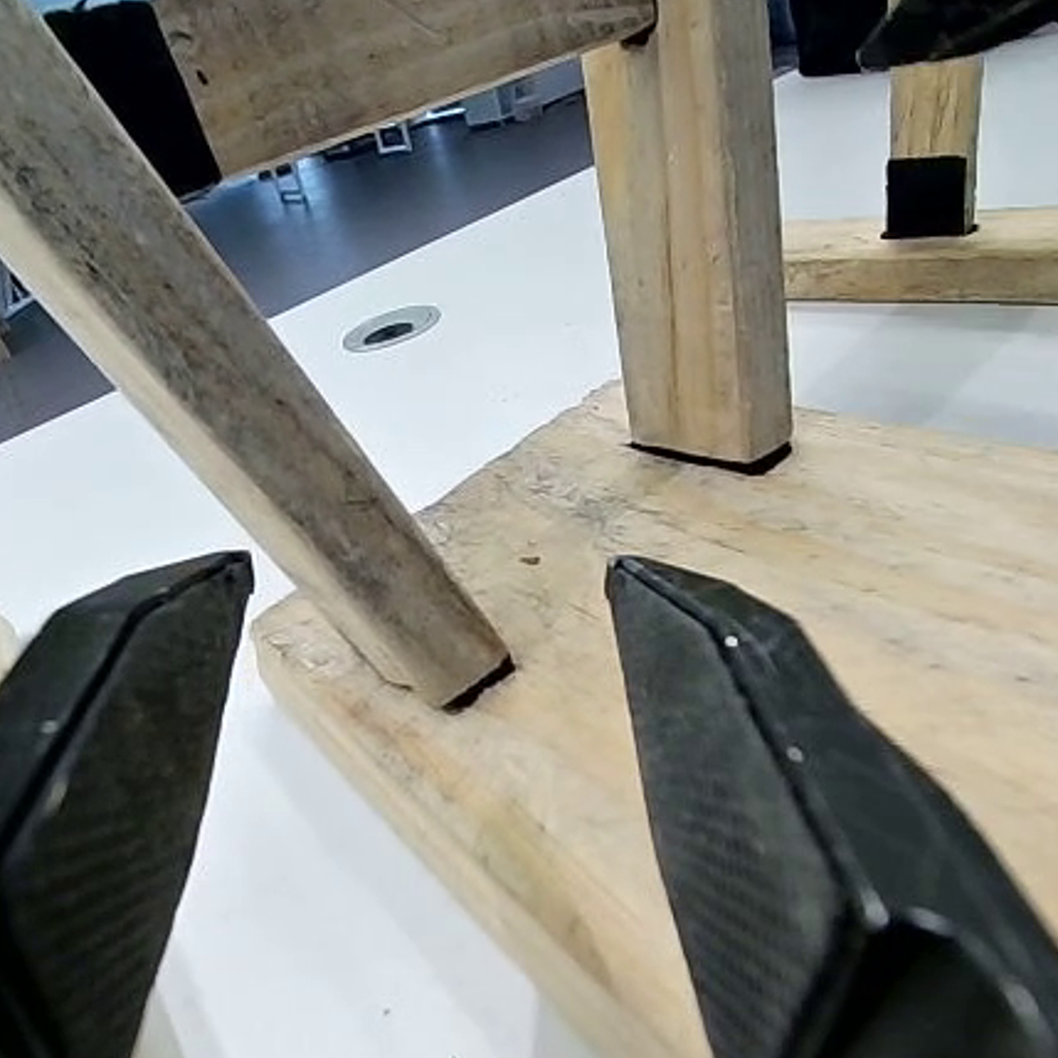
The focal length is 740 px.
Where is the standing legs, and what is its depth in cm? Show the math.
Position in the image: (706, 178)
Edge pixels: (600, 195), (777, 185)
Span in pixels = sqrt((777 - 600)^2 + (195 - 185)^2) = 177 px
Physical span ≈ 3.8 cm
Depth = focal length * physical span / span in pixels = 740 * 3.8 / 177 = 15.9 cm
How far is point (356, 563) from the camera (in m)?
0.122
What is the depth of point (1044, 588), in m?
0.126
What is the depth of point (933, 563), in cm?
13.7
